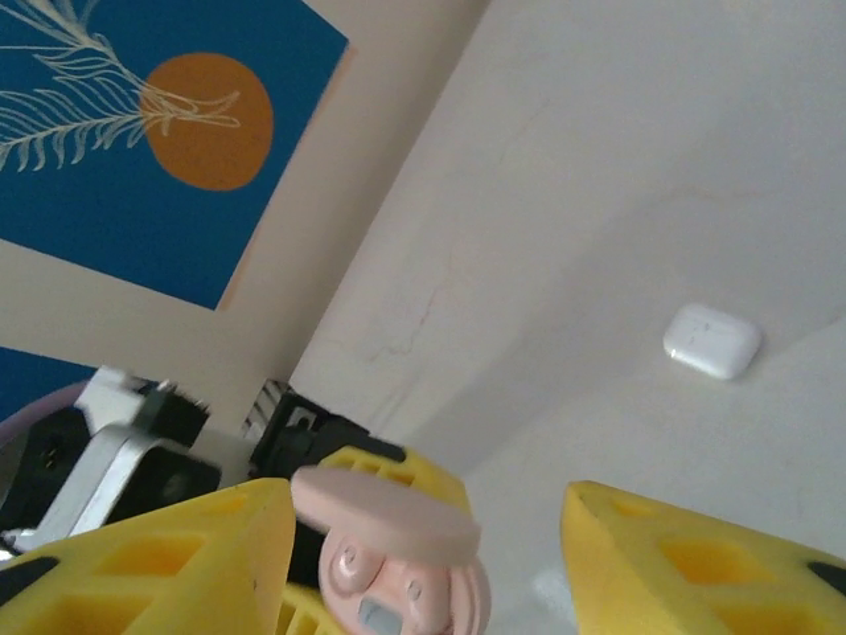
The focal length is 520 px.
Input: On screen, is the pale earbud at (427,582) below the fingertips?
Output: yes
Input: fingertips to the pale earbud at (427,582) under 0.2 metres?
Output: yes
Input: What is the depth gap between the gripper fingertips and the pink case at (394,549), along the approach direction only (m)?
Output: around 0.020 metres
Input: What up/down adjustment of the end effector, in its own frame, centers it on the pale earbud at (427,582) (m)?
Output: 0.062 metres down
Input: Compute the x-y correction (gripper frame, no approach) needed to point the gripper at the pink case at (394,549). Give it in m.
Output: 0.008 metres to the left; 0.036 metres down
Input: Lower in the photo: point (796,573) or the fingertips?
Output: point (796,573)
